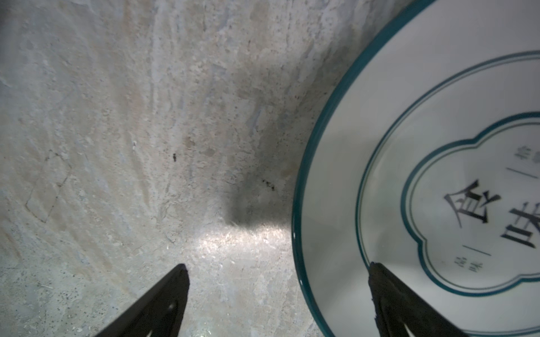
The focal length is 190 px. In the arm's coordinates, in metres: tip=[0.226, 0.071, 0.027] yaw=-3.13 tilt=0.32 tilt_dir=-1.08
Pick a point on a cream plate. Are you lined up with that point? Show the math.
Cream plate: at (417, 194)
Spot straight below the gripper: (281, 246)
Gap right in the image ≈ 0.071 m
Gap up in the image ≈ 0.034 m
Image right, in the arm's axes = (cos(yaw), sin(yaw)) = (cos(-3.13), sin(-3.13)) = (-1.000, -0.012)
Image up, in the arm's axes = (-sin(yaw), cos(yaw)) = (0.012, -1.000)
Move = gap right · image right + gap up · image up = 0.071 · (-1.000, -0.012) + 0.034 · (0.012, -1.000) = (-0.071, -0.035) m
Goal = tip + move = (0.226, 0.071) + (-0.071, -0.035) = (0.155, 0.036) m
Length of the move = √((-0.071)² + (-0.035)²) = 0.079 m
Lined up (within 0.02 m)? 0.079 ≥ 0.02, so no
